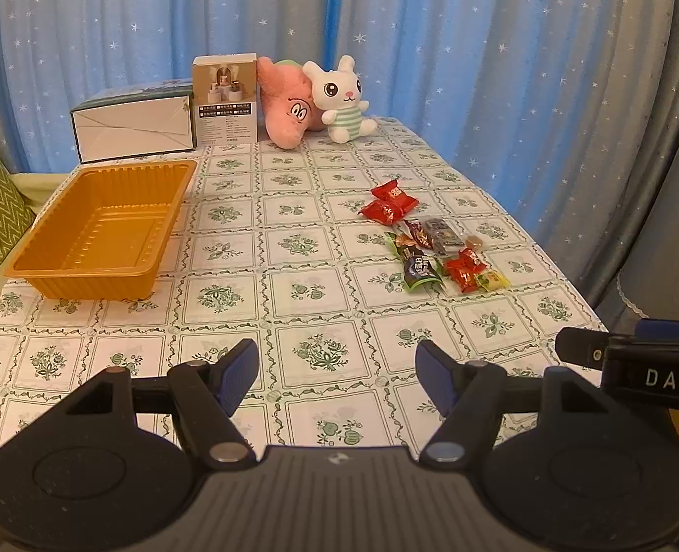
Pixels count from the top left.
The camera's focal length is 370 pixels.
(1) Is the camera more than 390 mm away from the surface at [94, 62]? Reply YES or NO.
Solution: YES
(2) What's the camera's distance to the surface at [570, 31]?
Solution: 755 mm
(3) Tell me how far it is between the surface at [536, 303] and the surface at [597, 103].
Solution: 947 mm
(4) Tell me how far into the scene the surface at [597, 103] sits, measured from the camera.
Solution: 888 mm
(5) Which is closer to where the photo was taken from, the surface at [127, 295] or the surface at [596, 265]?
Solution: the surface at [127, 295]
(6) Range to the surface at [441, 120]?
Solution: 1000 mm
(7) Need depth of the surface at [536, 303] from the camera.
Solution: 431 mm
